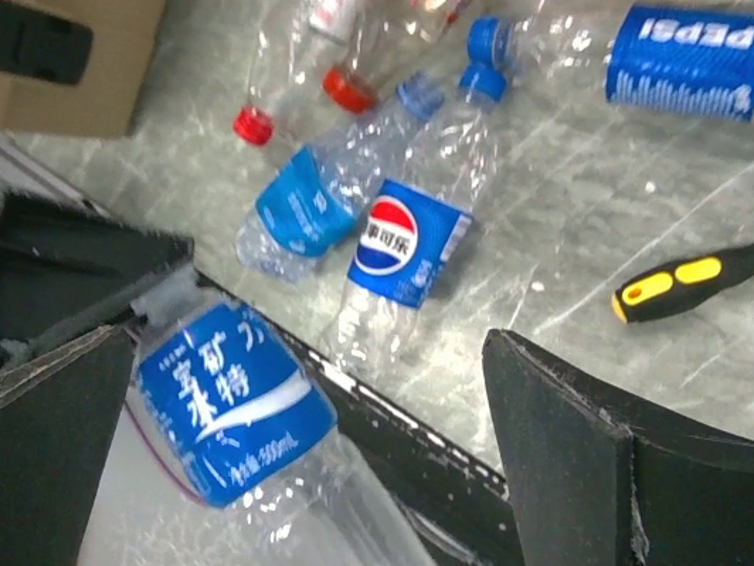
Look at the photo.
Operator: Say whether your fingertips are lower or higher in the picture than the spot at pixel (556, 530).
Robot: higher
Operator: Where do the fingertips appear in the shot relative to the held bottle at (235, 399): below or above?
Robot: above
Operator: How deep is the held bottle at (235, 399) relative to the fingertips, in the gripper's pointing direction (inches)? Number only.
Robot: 1.2
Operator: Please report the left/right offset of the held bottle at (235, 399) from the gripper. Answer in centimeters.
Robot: 3.1 to the left
